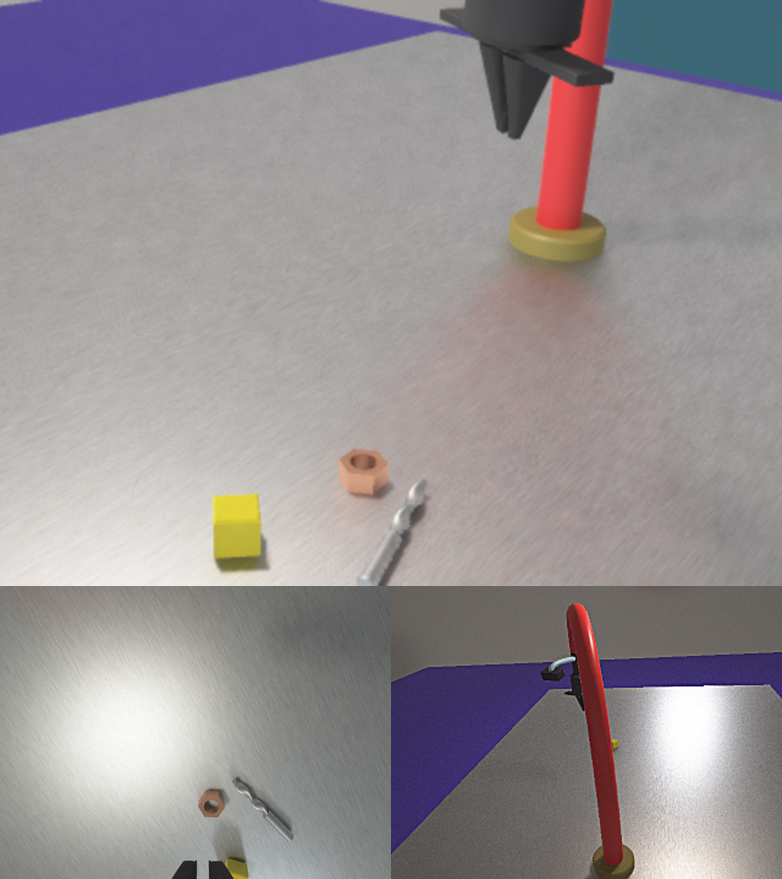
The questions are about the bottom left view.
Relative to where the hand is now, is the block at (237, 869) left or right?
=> Right
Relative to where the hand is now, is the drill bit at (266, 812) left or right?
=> Right
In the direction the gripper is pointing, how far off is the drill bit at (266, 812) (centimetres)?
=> About 19 centimetres
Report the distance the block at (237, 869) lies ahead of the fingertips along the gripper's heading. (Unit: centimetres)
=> About 19 centimetres
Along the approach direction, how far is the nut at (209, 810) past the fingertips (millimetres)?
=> About 199 millimetres
